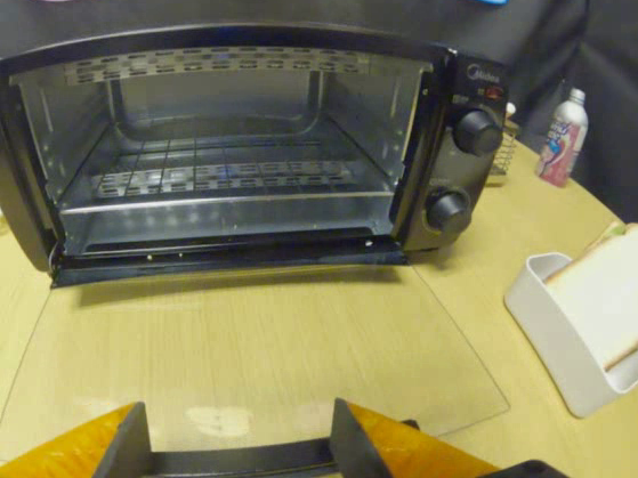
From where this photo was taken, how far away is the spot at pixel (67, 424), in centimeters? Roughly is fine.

About 16 cm.

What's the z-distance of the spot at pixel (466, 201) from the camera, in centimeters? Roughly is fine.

About 28 cm.

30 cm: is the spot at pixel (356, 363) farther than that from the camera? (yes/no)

No.

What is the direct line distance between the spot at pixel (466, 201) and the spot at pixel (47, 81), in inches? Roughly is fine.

About 12 in.

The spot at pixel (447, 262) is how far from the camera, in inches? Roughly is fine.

About 13 in.

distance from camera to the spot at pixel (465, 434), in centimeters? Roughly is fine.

About 20 cm.

